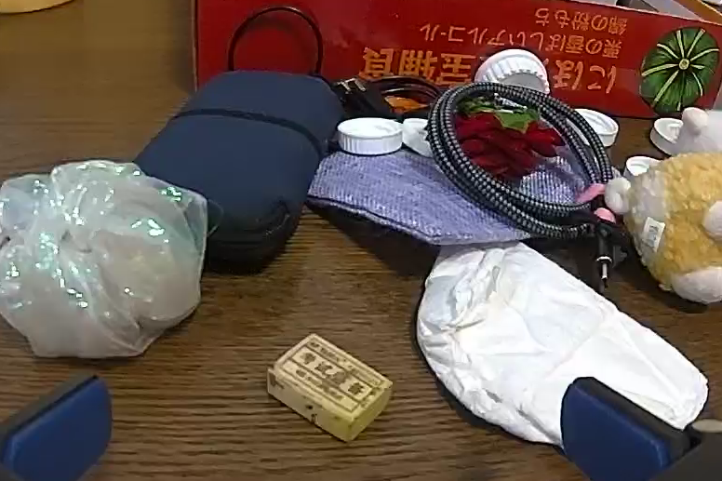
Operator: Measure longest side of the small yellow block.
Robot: 3.3 cm
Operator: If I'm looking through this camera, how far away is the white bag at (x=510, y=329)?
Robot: 22.3 cm
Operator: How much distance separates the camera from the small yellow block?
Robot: 19.5 cm
